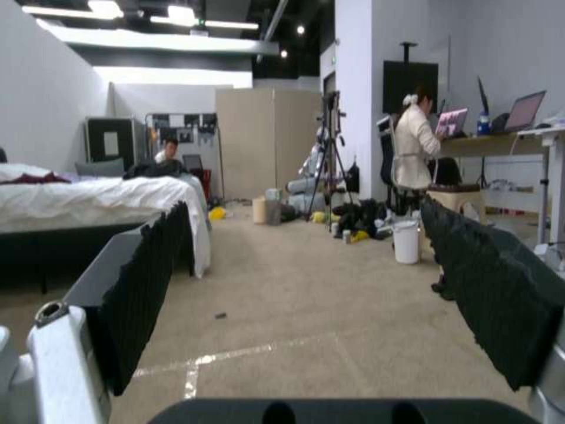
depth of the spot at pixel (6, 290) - 1.98 m
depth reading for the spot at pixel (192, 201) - 2.12 m
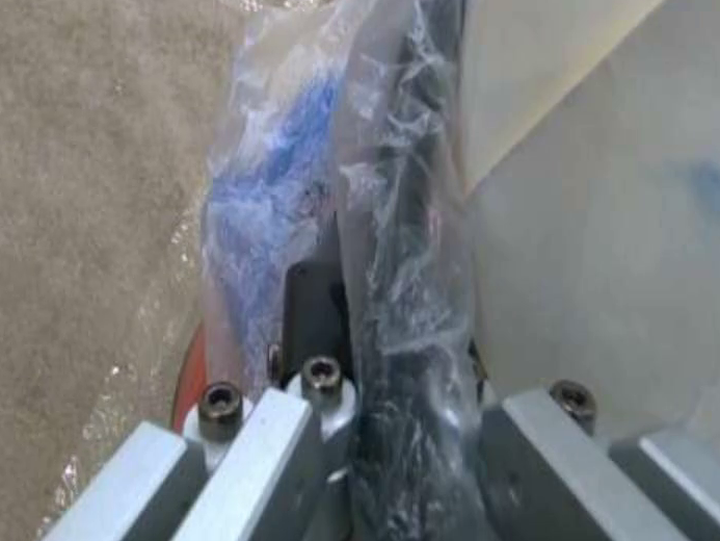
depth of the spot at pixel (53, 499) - 0.37 m
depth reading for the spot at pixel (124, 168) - 0.50 m
